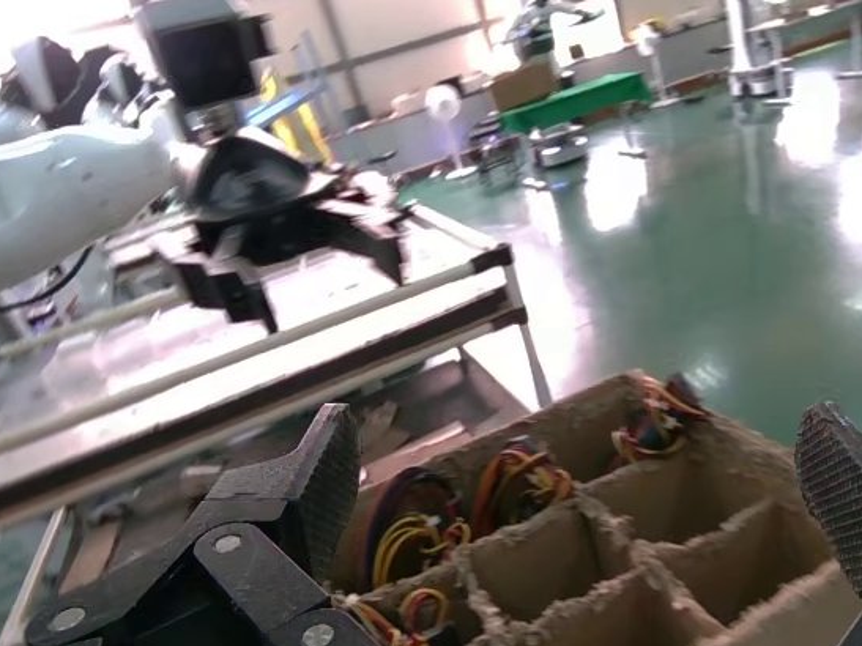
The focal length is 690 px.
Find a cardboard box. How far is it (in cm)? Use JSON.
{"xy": [522, 85], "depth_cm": 561.4}
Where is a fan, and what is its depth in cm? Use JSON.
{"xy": [443, 98], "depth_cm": 665.9}
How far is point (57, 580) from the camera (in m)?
1.457
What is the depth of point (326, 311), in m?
1.233
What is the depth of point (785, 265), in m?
3.228
